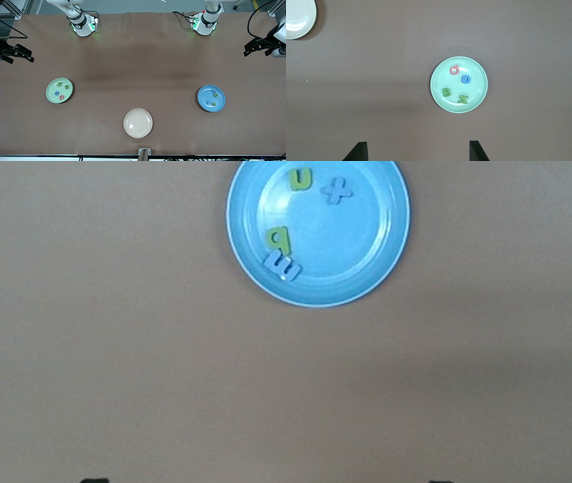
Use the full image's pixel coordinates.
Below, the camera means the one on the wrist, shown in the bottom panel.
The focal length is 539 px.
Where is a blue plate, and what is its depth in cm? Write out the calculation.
Location: (370, 240)
Edges: (226, 215), (410, 215)
Size in pixels = 410 - 226 = 184 px
Real size ≈ 20.1 cm
Distance from the camera = focal length × real size / size in pixels = 539 × 20.1 / 184 = 58.9 cm
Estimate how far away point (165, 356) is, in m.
0.64
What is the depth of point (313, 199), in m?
0.60
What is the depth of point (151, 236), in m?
0.62
